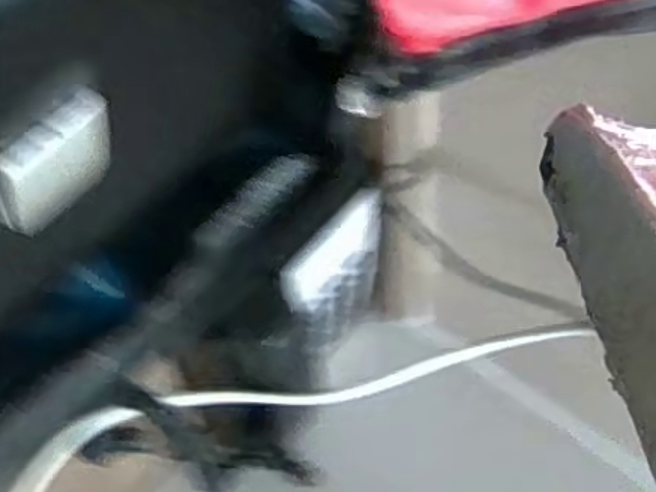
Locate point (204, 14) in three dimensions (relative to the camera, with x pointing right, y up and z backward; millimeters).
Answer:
(-29, 55, -226)

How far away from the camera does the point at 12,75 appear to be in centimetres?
17.9

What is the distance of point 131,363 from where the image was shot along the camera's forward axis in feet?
0.81

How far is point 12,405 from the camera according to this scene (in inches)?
8.86

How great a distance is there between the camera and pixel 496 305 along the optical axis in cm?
66.6

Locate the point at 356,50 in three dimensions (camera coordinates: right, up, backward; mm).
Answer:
(7, 52, -264)

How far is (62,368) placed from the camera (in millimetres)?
233

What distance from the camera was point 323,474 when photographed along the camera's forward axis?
2.399 feet

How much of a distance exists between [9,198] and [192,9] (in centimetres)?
6.3

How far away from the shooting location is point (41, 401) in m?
0.23

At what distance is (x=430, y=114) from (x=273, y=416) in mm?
262

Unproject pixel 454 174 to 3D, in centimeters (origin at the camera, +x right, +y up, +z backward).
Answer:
(6.8, 4.1, -57.8)

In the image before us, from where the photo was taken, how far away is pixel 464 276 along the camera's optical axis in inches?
26.12

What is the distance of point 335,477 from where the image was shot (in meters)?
0.73

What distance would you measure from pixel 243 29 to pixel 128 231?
0.06m

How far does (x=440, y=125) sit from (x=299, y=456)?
300 millimetres

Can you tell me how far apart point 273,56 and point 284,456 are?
510 millimetres
